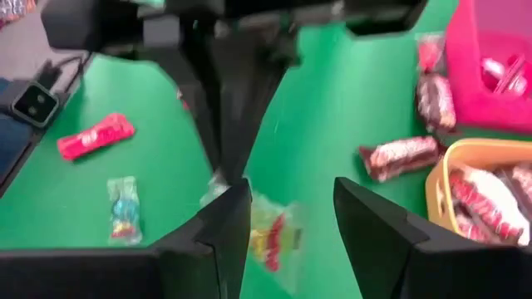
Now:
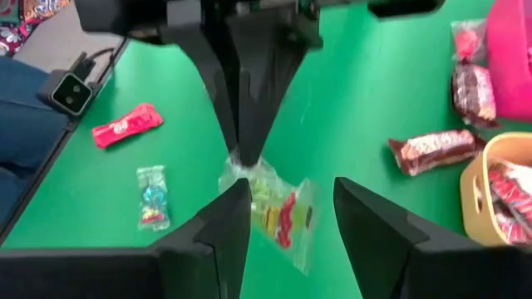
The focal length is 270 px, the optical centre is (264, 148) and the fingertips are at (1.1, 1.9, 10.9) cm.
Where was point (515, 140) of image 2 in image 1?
[473, 145]
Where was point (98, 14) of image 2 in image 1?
[69, 31]
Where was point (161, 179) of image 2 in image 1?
[133, 191]
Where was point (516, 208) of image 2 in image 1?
[474, 210]
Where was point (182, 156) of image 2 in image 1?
[156, 168]
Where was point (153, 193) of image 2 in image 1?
[124, 206]
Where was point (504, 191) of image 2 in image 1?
[463, 194]
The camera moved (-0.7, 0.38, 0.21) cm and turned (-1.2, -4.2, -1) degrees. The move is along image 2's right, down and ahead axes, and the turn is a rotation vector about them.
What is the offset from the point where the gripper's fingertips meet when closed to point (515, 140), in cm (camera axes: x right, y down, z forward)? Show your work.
Same point in image 1: (473, 145)
Lens distortion: small
With the camera's turn undone = (473, 145) rotated by (1.2, 4.2, 1) degrees = (507, 143)
Parallax in x = 507 - 515 = -8 px, too small to triangulate
Depth by eye ~ 23.9 cm
Right of the camera ~ 22.6 cm
Down from the camera ~ -0.7 cm
Offset = (right, down, depth) - fingertips = (22.6, -0.7, 23.9) - (1.1, 1.9, 10.9) = (21.5, -2.6, 13.0) cm
Is that point where the fingertips would close? no
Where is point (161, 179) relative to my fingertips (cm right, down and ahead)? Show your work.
Same point in image 1: (133, 191)
Lens distortion: small
With the camera's turn undone = (133, 191) rotated by (1.2, 4.2, 1) degrees = (156, 182)
Parallax in x = 156 - 161 = -5 px, too small to triangulate
Depth by eye ~ 31.3 cm
Right of the camera = (x - centre x) * depth / focal length = (161 - 264) * 31.3 / 270 = -11.9 cm
Down from the camera = (y - centre y) * depth / focal length = (179 - 148) * 31.3 / 270 = 3.6 cm
Offset = (right, down, depth) - fingertips = (-11.9, 3.6, 31.3) - (1.1, 1.9, 10.9) = (-13.0, 1.7, 20.4) cm
Is that point where the fingertips would close? no
